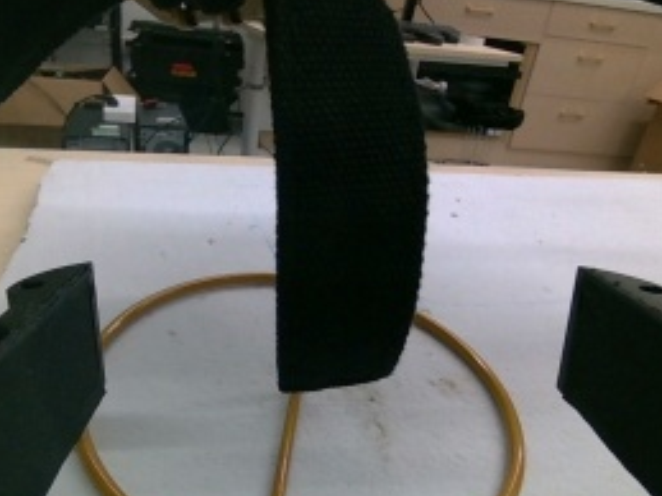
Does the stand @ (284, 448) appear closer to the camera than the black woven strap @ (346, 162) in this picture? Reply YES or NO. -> NO.
